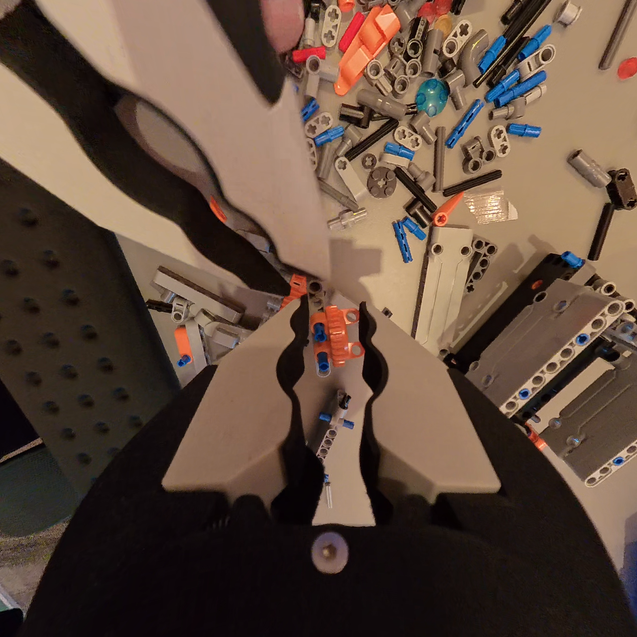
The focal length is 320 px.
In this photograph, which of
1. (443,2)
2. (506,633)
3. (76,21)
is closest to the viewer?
(506,633)

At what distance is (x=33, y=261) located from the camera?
182 mm

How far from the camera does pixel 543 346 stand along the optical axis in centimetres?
13.8

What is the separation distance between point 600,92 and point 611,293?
10.2 cm

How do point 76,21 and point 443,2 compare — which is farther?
point 443,2

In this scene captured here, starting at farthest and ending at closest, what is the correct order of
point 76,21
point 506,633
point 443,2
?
point 443,2 > point 76,21 > point 506,633

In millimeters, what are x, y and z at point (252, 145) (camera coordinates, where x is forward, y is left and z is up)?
(75, 15, 38)

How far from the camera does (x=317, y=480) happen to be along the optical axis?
0.701 feet

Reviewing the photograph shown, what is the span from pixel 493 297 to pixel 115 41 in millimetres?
203

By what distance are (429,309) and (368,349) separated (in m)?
0.104

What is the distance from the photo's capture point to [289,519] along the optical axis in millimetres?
193

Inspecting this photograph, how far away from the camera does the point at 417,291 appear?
197 millimetres

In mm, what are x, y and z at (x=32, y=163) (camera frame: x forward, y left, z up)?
(83, 69, 37)

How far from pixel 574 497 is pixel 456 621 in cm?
3.6

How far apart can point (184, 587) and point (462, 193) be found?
196 mm

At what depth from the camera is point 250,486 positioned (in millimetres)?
64

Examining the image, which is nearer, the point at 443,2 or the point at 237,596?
the point at 237,596

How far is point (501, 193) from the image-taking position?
17.4cm

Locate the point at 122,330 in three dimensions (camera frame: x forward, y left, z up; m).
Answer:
(0.197, 0.116, -0.008)

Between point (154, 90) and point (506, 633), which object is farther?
point (154, 90)

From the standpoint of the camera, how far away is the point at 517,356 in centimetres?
14.8

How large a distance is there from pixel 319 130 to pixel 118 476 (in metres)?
0.170

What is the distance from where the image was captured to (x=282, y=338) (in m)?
0.106
